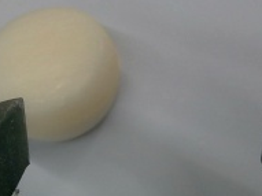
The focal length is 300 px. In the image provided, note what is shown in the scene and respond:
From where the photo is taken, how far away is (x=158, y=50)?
0.552 feet

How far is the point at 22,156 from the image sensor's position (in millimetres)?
94

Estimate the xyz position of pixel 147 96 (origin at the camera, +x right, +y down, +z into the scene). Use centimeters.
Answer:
(0.8, -0.1, 15.5)

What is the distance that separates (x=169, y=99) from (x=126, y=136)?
0.095 ft

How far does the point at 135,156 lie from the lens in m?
0.140

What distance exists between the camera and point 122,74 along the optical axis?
16.3cm

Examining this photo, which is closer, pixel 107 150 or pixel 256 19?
pixel 107 150

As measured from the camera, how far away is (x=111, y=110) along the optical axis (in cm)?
15.4

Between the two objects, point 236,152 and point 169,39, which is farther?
point 169,39

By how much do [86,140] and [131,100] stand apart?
30 mm

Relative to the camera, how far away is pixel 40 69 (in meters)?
0.132

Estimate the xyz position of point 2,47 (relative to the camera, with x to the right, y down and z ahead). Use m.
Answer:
(-0.062, -0.024, 0.140)

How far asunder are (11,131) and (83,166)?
6.1 cm

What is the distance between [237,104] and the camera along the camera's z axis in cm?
14.6

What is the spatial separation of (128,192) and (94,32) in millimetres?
75

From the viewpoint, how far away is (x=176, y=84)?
15.6 cm
